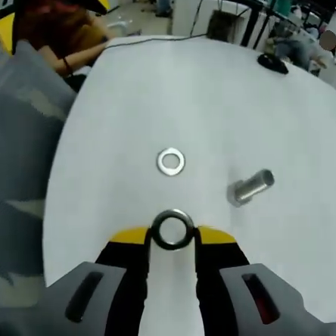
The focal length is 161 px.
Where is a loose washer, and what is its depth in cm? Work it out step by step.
Pixel: (171, 162)
Endpoints: (157, 161), (185, 161)
Span in pixels = 185 - 157 = 28 px
True span ~ 3.4 cm
Distance from the camera = focal length * true span / span in pixels = 161 * 3.4 / 28 = 19.6 cm
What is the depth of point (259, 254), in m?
0.148
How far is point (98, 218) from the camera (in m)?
0.162
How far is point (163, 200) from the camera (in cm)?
17.5
